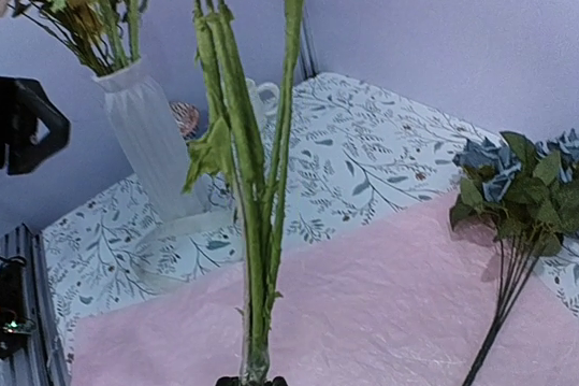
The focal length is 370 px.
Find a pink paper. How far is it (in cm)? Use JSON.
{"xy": [382, 314], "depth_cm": 34.2}
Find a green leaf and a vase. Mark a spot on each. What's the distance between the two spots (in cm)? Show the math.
Green leaf: at (548, 169), depth ≈ 30.9 cm
Vase: at (136, 106), depth ≈ 40.6 cm
Offset across the image ≈ 47.0 cm
Depth offset = 40.6 - 30.9 = 9.7 cm
Straight-line distance = √(offset across the image² + depth offset²) = √(47.0² + 9.7²) = 48.0 cm
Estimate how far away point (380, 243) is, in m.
0.410
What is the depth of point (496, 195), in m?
0.352
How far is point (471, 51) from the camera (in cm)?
45.1
